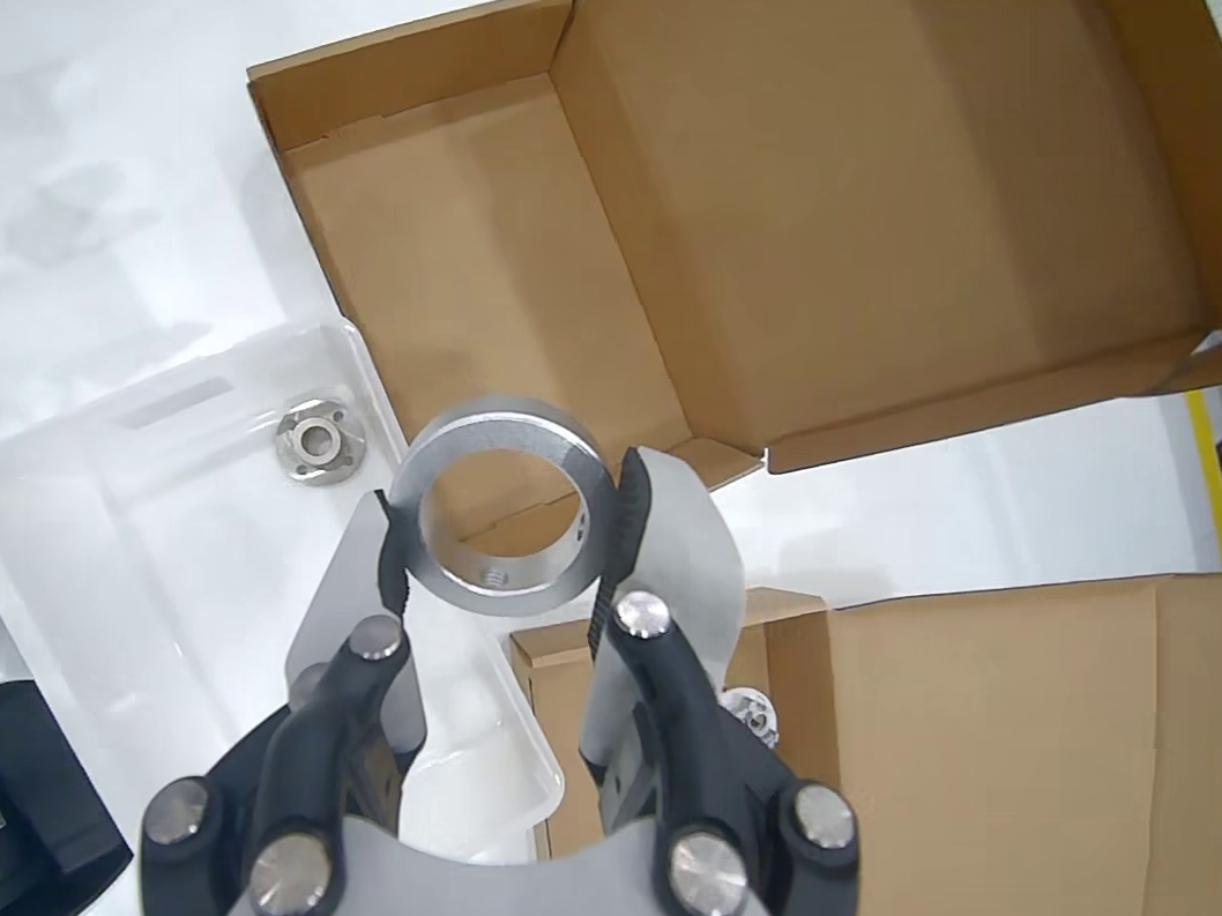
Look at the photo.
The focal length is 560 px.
<question>Planning a pinch grasp: is the silver washer at (318, 439) narrower than the 2 centimeters finger gap?</question>
<answer>Nope</answer>
<question>distance from camera to the silver washer at (318, 439)? Give it in centimeters.</question>
<answer>Roughly 35.1 centimeters</answer>
